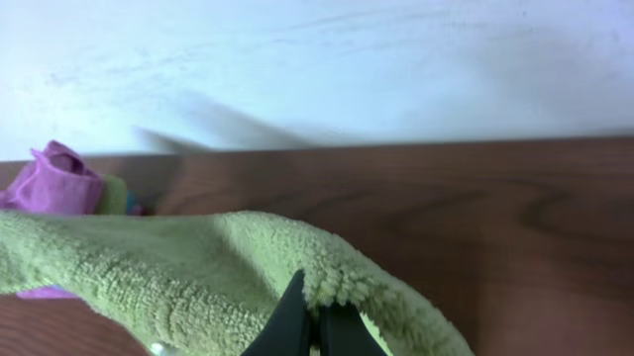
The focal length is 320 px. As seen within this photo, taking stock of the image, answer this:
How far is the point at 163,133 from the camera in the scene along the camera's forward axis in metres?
0.534

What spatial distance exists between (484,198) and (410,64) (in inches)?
6.23

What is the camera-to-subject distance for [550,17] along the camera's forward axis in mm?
268

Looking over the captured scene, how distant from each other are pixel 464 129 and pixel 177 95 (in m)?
0.380

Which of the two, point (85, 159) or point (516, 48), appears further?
point (85, 159)

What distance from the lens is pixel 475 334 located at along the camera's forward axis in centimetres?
27.4

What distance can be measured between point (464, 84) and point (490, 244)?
16.5 cm

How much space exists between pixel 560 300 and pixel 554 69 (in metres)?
0.209

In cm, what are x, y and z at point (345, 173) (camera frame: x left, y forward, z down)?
(-3.9, 40.4, -0.4)

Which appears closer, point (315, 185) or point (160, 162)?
point (315, 185)

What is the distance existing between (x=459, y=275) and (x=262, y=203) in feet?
0.809

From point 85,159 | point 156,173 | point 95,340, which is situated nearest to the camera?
point 95,340

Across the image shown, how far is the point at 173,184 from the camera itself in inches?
19.84

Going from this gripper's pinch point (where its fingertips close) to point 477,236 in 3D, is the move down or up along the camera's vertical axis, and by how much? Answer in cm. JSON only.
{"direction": "down", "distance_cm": 2.4}

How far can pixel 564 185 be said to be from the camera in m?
0.311

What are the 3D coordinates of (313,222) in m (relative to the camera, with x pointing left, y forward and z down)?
(0.001, 0.383, 0.055)

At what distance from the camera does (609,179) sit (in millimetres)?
300

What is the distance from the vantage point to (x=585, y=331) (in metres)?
0.252

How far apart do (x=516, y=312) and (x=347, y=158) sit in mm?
239

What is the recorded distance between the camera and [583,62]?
291 millimetres

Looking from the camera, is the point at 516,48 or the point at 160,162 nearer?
the point at 516,48

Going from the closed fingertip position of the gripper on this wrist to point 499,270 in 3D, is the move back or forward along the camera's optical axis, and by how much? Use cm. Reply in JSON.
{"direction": "forward", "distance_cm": 19.8}

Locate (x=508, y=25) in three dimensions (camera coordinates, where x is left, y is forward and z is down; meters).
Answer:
(-0.171, 0.280, -0.134)

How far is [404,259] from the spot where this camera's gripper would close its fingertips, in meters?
0.254

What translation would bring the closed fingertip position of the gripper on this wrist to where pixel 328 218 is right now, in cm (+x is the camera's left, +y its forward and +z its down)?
(-1.7, 28.6, 1.4)

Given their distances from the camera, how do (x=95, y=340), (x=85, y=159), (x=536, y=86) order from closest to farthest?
(x=536, y=86), (x=95, y=340), (x=85, y=159)

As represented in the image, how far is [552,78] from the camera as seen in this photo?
1.014 feet
